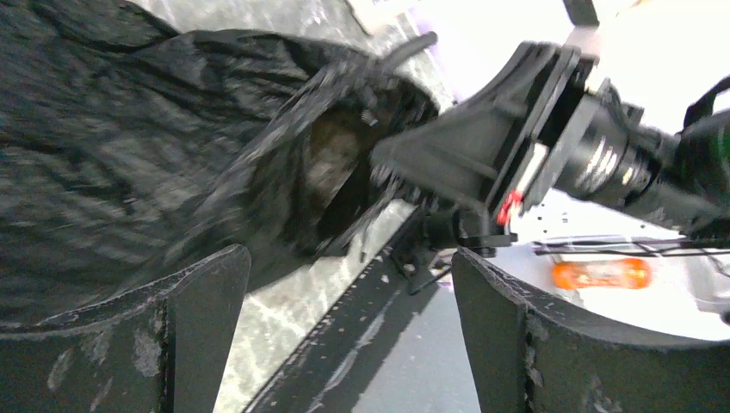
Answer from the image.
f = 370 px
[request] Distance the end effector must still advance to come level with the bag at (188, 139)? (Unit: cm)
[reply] 22.9
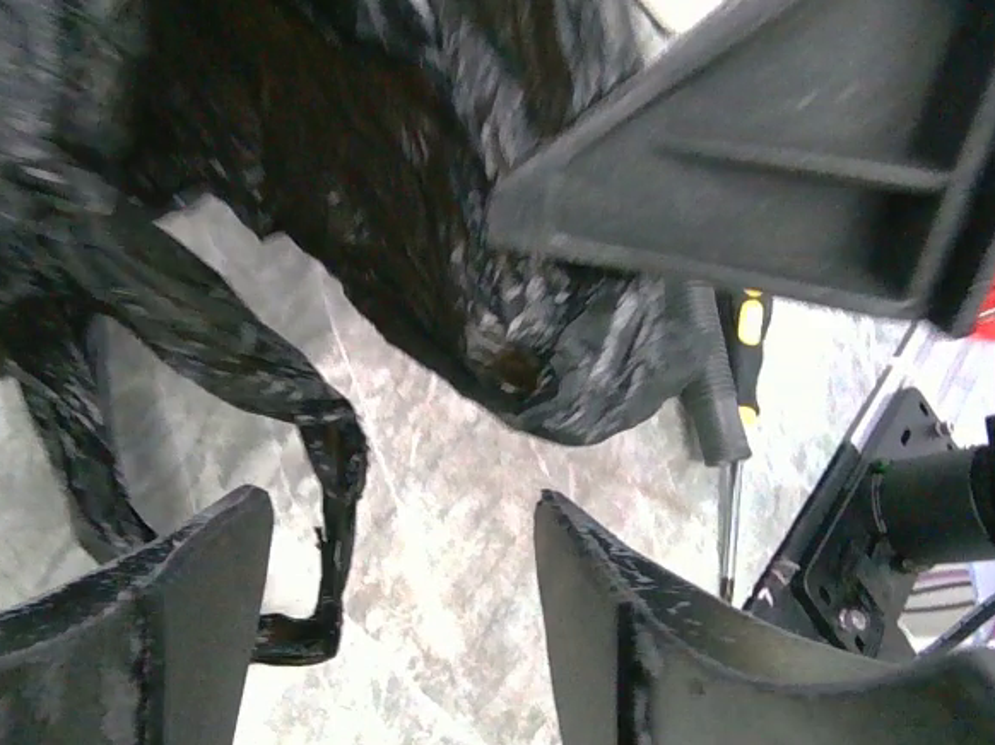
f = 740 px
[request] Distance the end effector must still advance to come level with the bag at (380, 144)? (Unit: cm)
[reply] 6.9
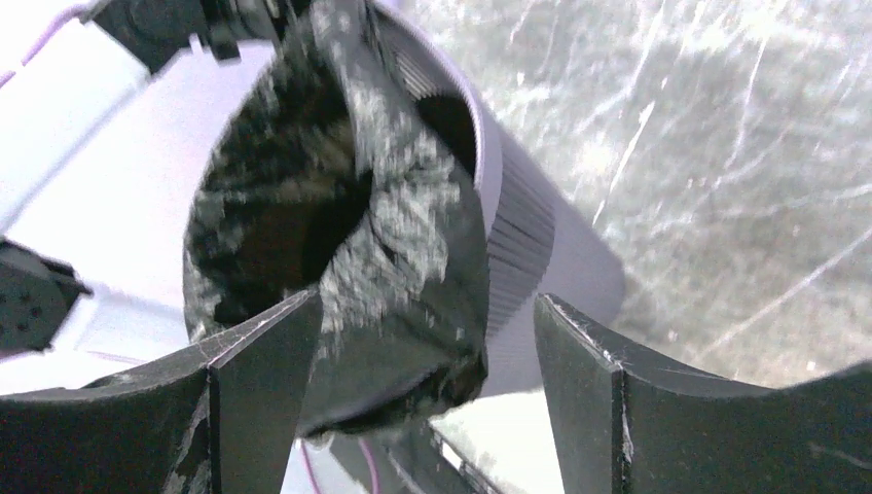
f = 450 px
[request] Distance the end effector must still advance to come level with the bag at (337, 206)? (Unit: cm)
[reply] 19.4
